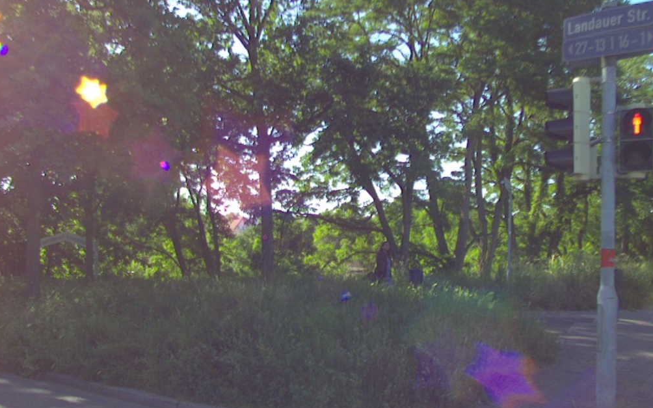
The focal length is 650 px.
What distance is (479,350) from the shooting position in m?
7.06

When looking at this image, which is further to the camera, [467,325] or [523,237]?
[523,237]

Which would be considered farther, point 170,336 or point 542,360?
point 542,360

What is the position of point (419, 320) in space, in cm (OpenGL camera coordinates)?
(101, -125, -714)

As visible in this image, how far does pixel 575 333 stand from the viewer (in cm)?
1028

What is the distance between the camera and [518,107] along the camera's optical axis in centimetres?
4084

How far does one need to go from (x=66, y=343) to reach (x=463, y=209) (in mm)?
24172

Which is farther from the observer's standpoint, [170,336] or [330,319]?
[170,336]

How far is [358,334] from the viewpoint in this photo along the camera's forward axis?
6.86 metres

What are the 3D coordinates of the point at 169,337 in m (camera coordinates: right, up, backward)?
(-1.85, -1.53, -7.45)

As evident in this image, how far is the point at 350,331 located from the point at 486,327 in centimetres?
193

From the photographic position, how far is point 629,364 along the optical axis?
26.6 ft

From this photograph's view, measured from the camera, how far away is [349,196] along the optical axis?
31.7m

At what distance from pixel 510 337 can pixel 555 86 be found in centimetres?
321

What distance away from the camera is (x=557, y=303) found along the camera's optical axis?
14.6 meters

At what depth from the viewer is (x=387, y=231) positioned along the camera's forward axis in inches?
1116

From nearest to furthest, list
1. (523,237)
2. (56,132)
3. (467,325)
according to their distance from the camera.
(467,325), (56,132), (523,237)

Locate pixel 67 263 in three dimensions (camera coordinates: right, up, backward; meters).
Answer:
(-13.90, -3.08, -33.97)

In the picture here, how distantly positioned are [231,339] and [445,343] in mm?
2328

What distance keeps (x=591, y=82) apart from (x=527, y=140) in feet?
94.1

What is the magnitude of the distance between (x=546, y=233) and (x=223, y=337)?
32729mm

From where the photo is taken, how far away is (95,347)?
812cm

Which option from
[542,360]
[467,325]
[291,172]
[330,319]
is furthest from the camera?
[291,172]
